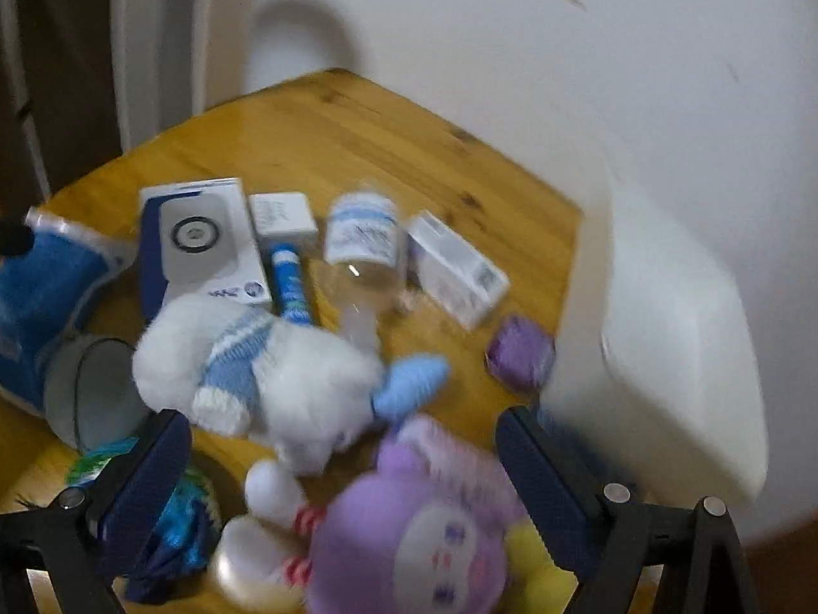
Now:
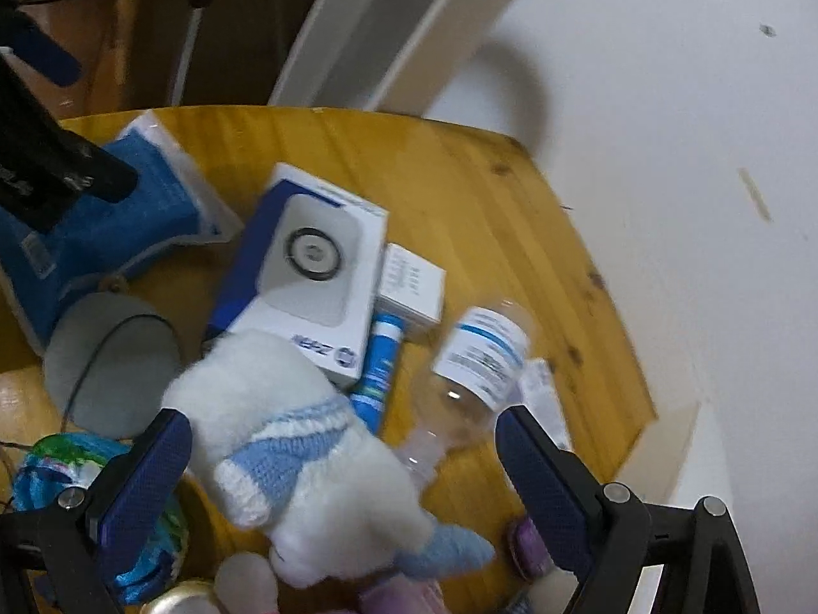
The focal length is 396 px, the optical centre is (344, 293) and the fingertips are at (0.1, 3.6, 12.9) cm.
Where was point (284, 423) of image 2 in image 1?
[221, 340]
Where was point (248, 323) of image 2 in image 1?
[170, 301]
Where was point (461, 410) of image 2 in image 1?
[367, 279]
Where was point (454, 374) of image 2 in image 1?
[343, 255]
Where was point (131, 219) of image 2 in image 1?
[57, 282]
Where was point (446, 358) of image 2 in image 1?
[331, 248]
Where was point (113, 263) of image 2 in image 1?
[61, 319]
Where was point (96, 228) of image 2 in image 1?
[36, 301]
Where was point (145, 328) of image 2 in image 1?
[104, 350]
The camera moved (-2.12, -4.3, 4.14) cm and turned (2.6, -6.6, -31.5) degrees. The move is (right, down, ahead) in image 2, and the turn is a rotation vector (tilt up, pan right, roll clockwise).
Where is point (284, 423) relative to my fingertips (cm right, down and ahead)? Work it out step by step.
Same point in image 1: (221, 340)
Lens distortion: small
With the camera's turn undone = (221, 340) rotated by (-2.6, 6.6, 31.5) degrees = (256, 298)
Parallax in y = 298 - 423 = -125 px
Pixels from centre = 298 - 293 = 5 px
Depth = (focal length * move down - pixels from centre * move ahead) / parallax = (396 * (-4.3) - 5 * 4.14) / (-125) = (-1702.8 - 20.7) / (-125) = -1723.5 / (-125) = 13.8 cm
Right of the camera ~ -2.2 cm
Down from the camera ~ 4.7 cm
From the fingertips = (right, down, depth) - fingertips = (-2.2, 4.7, 13.8) - (0.1, 3.6, 12.9) = (-2.3, 1.1, 0.9) cm
Between the fingers? maybe
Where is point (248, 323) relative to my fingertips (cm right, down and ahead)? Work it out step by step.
Same point in image 1: (170, 301)
Lens distortion: too large to triangulate
Depth by eye ~ 17.5 cm
Right of the camera = (x - centre x) * depth / focal length = (248 - 344) * 17.5 / 396 = -4.2 cm
Down from the camera = (y - centre y) * depth / focal length = (323 - 293) * 17.5 / 396 = 1.3 cm
From the fingertips = (right, down, depth) - fingertips = (-4.2, 1.3, 17.5) - (0.1, 3.6, 12.9) = (-4.3, -2.3, 4.6) cm
Between the fingers? no
